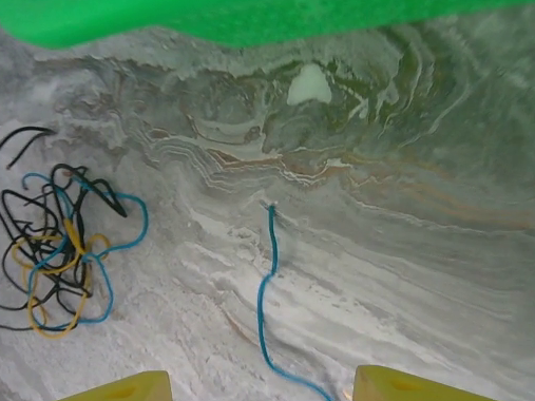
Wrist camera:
What is the distance between the camera and the green basket at (49, 12), in cm? Tell me briefly.
Roughly 11.5cm.
is the green basket at (49, 12) more right than the gripper fingers
no
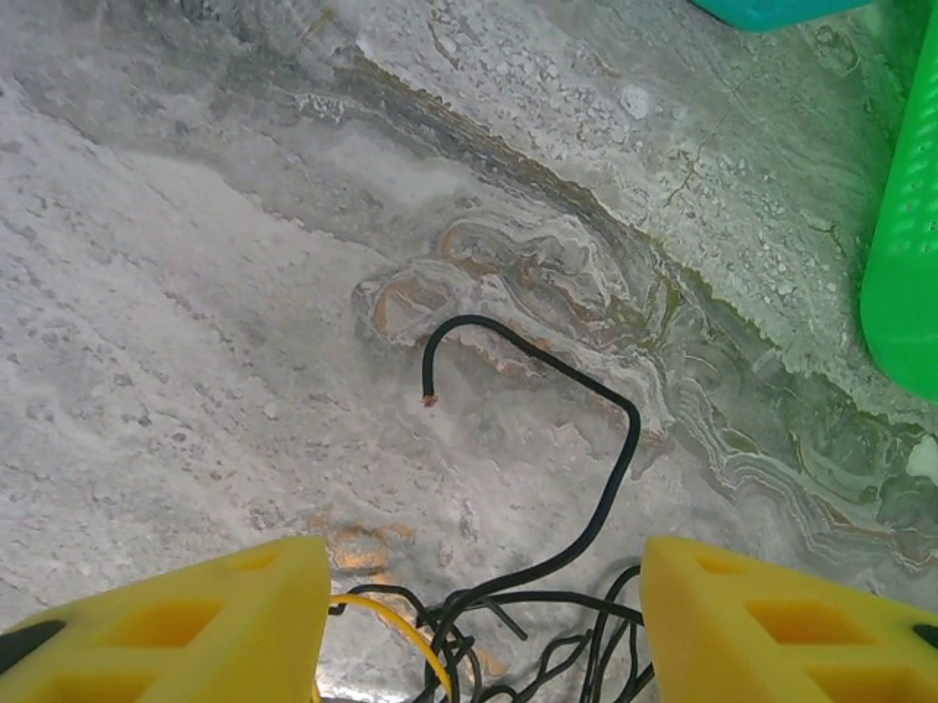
What is the distance between the camera and the green basket at (900, 279), in cm? Tell me briefly.
Roughly 18.6cm.
is the green basket at (900, 279) more right than the gripper fingers
yes
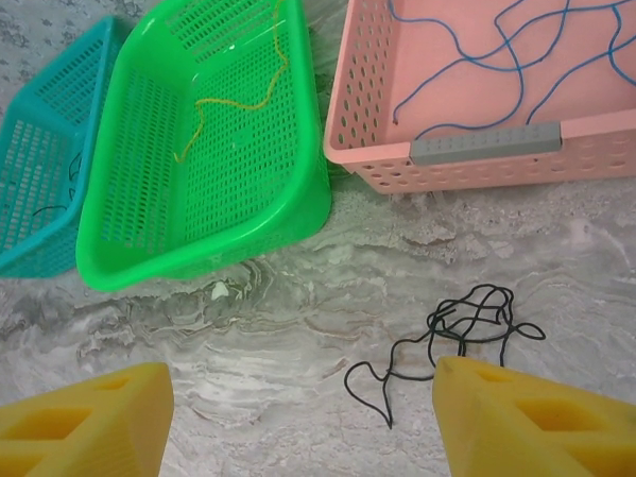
What is the distance between the camera and the pink basket at (389, 54), in cm? Tell me briefly.
Roughly 38.4cm.
is the green basket at (247, 194) more right than the gripper fingers
no
